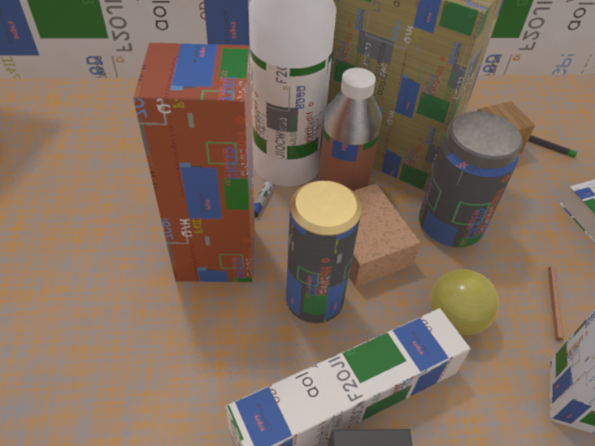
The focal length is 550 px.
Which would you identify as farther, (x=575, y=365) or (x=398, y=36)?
(x=398, y=36)

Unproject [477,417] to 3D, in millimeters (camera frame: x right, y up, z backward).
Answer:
(145, -156, -442)

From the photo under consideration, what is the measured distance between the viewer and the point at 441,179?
0.501 m

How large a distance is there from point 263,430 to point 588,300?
335 millimetres

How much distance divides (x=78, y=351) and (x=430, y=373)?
29.0cm

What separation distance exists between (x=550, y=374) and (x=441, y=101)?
0.260 m

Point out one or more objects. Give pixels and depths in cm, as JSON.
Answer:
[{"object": "jar", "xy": [469, 178], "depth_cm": 47.6}, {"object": "ball", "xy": [466, 300], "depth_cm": 45.1}, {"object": "box", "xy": [414, 57], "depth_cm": 50.0}]

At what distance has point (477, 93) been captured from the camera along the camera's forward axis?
2.365 ft

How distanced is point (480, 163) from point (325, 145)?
0.153 meters

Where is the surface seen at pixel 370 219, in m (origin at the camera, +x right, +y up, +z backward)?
(0.069, 0.003, -0.523)

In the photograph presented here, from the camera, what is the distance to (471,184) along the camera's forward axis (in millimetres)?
480

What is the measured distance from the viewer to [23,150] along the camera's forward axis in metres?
0.618

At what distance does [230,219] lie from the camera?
44.6cm

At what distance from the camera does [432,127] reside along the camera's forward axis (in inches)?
21.25

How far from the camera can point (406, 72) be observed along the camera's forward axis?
0.516m

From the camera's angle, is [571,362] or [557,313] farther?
[557,313]

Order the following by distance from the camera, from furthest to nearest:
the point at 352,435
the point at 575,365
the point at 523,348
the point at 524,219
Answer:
1. the point at 524,219
2. the point at 523,348
3. the point at 575,365
4. the point at 352,435

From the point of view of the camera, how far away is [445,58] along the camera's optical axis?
484mm
